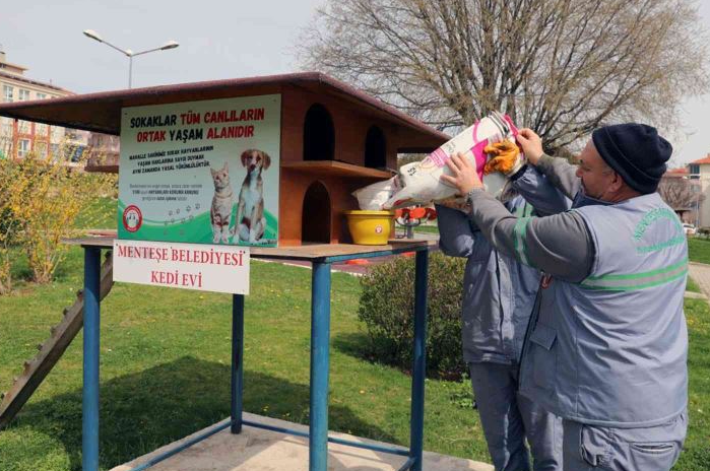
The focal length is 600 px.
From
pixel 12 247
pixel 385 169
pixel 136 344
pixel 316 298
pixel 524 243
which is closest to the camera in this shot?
pixel 524 243

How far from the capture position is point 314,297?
268cm

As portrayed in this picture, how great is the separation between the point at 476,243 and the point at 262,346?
5.27 m

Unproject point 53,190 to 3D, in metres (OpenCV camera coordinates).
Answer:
(-5.36, -0.80, 10.68)

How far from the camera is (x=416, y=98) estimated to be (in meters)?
18.7

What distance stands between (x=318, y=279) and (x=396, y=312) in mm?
4450

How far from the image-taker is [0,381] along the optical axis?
19.5 feet

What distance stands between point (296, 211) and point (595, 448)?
1711 mm

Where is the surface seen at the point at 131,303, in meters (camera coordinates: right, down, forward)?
(-3.70, 1.12, 9.95)

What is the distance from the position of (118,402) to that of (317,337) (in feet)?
11.8

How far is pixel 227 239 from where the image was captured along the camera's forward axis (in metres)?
2.96

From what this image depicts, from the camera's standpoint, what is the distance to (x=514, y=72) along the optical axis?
58.9ft

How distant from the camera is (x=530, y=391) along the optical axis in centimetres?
236

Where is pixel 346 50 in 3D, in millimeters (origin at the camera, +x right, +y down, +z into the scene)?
(-260, -5928, 19143)

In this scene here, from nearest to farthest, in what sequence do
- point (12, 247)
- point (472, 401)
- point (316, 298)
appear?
point (316, 298) → point (472, 401) → point (12, 247)

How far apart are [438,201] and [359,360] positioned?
4977 millimetres

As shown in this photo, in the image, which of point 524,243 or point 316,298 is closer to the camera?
point 524,243

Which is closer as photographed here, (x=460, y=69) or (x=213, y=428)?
(x=213, y=428)

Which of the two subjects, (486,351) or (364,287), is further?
(364,287)

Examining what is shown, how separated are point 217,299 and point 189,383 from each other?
4.52 metres

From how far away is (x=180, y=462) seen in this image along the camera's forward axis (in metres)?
4.07

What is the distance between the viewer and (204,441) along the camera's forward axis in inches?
176

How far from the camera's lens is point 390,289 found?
7.10 m
